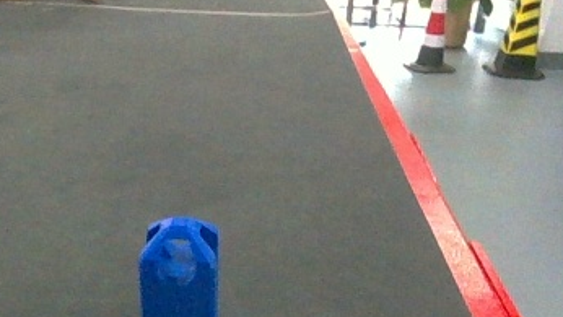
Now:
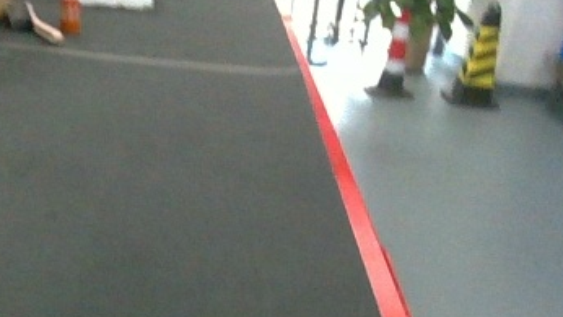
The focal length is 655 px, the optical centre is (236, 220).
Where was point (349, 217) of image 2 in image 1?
[377, 112]
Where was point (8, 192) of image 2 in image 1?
[53, 101]
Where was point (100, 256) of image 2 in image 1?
[138, 141]
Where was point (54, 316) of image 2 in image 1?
[96, 180]
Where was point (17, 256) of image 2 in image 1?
[61, 142]
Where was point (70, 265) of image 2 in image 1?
[111, 148]
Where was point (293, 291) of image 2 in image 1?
[321, 162]
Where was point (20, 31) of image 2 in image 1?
out of view
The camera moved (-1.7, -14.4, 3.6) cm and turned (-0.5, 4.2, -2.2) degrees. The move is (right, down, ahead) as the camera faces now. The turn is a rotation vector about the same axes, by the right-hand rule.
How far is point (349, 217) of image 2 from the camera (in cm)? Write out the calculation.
In image 1: (377, 112)
Lens distortion: small
With the camera's turn undone = (377, 112) rotated by (0.5, -4.2, 2.2) degrees = (332, 112)
Disparity in y = 112 − 217 = -105 px
Pixels from centre = 112 − 220 = -108 px
Depth = (focal length × move down − pixels from centre × move ahead) / disparity = (655 × (-14.4) − (-108) × 3.6) / (-105) = (-9432 − (-388.8)) / (-105) = -9043.2 / (-105) = 86.1 cm
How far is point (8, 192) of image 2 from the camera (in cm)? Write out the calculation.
In image 1: (53, 101)
Lens distortion: small
With the camera's turn undone = (53, 101) rotated by (0.5, -4.2, 2.2) degrees = (5, 84)
Disparity in y = 84 − 192 = -108 px
Pixels from centre = 84 − 220 = -136 px
Depth = (focal length × move down − pixels from centre × move ahead) / disparity = (655 × (-14.4) − (-136) × 3.6) / (-108) = (-9432 − (-489.6)) / (-108) = -8942.4 / (-108) = 82.8 cm
